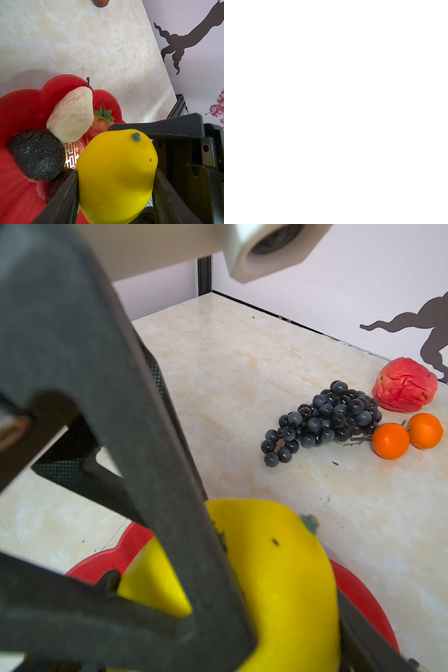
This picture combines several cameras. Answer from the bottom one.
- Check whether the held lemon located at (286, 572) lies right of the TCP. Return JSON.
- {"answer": true}
